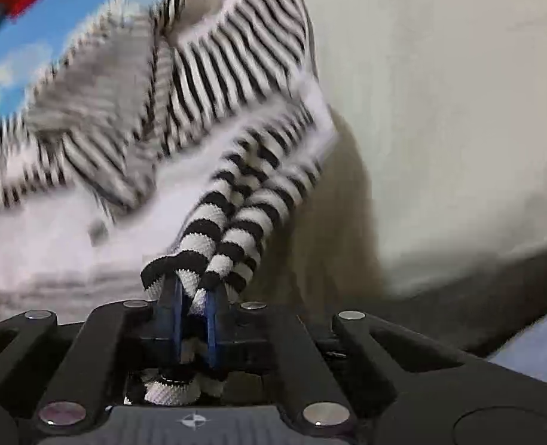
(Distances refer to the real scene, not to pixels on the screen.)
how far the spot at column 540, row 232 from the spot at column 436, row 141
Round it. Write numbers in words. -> Twelve centimetres.
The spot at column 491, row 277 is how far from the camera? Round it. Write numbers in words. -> Thirty centimetres.
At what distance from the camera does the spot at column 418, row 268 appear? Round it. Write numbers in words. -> Thirty-one centimetres.
